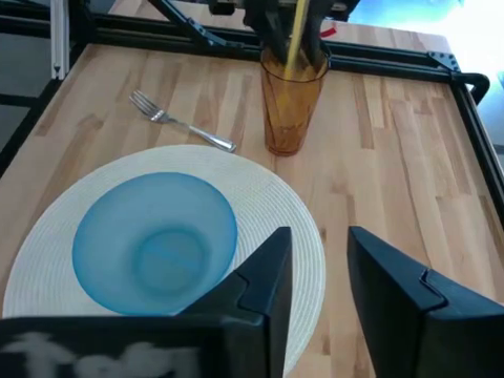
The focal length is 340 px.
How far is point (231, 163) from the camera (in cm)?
52.1
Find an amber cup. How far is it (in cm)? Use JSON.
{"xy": [290, 92], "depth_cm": 42.6}
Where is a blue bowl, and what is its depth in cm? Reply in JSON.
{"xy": [156, 234], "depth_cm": 44.2}
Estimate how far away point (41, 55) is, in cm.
63.9
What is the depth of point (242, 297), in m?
0.063
